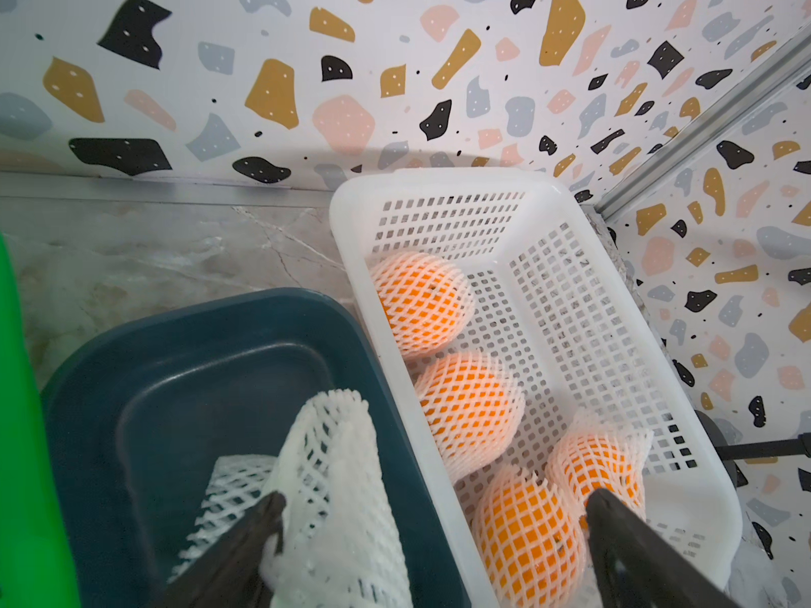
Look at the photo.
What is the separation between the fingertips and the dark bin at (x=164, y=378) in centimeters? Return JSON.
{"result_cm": 21.3}
